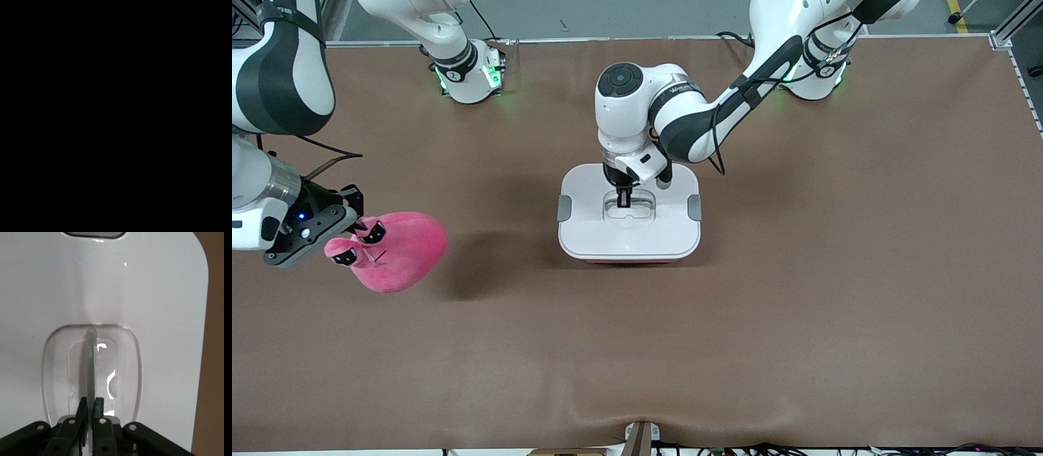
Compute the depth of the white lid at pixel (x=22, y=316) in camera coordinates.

15.9 cm.

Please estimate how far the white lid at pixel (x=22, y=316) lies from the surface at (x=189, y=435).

23.1 cm.

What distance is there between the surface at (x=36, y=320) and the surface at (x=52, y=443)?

11.0 cm.

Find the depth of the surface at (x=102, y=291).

16.7 cm.

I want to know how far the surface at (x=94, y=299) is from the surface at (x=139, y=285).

4.4 cm.

